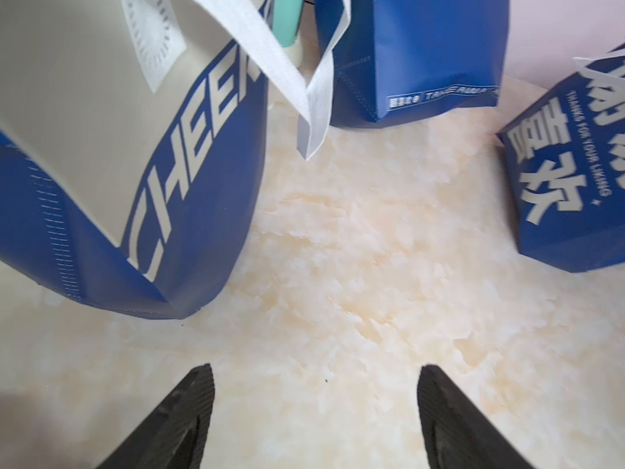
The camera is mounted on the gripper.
- depth to point (604, 121): 12 inches
- point (376, 331) depth value: 11 inches
- more distant of point (37, 370) / point (168, 115): Point (37, 370)
- closer to viewer point (98, 246) vs point (593, 104): Point (98, 246)
- Distance (point (37, 370), point (456, 300)): 15 inches
- point (456, 300) distance from lens: 13 inches
- d(point (593, 104), point (168, 115)): 17 inches
- Euclidean point (376, 331)–point (604, 121): 13 inches
